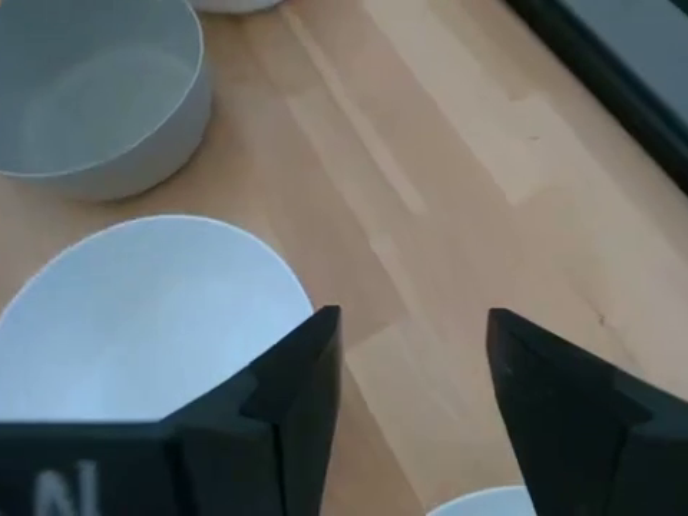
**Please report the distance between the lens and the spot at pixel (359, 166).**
~12.1 inches

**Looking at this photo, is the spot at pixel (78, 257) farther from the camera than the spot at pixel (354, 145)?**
no

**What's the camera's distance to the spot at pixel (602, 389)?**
~2.5 inches

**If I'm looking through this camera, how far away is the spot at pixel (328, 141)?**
~12.4 inches

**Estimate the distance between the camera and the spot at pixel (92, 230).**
~12.0 inches

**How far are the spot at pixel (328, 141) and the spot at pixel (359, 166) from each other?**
~1.1 inches

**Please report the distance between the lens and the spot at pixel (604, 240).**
~10.8 inches

